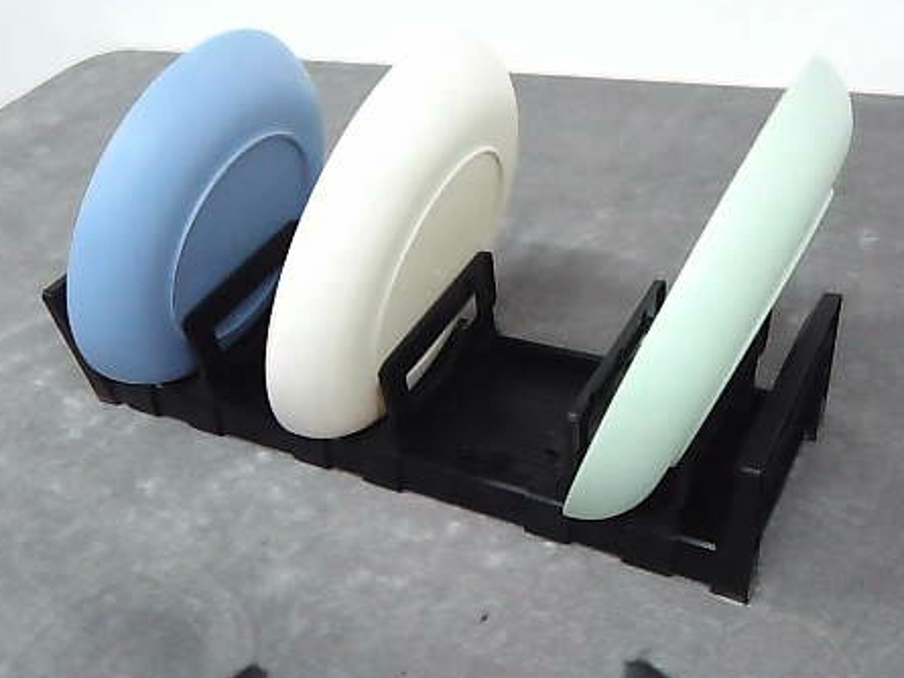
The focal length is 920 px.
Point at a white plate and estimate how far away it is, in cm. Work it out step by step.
Location: (413, 187)
Endpoints: (294, 431), (486, 48)
Apparent size = √((486 − 294)² + (431 − 48)²) = 428 px
True size ≈ 17.8 cm
Depth = focal length × true size ÷ apparent size = 920 × 17.8 ÷ 428 = 38.3 cm
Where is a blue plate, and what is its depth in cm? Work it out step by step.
Location: (210, 163)
Endpoints: (83, 353), (290, 51)
Apparent size = √((290 − 83)² + (353 − 51)²) = 366 px
True size ≈ 17.5 cm
Depth = focal length × true size ÷ apparent size = 920 × 17.5 ÷ 366 = 44.0 cm
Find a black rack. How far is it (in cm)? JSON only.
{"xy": [490, 435], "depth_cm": 47.6}
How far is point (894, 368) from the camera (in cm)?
46.8
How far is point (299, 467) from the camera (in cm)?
49.1
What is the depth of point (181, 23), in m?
0.908
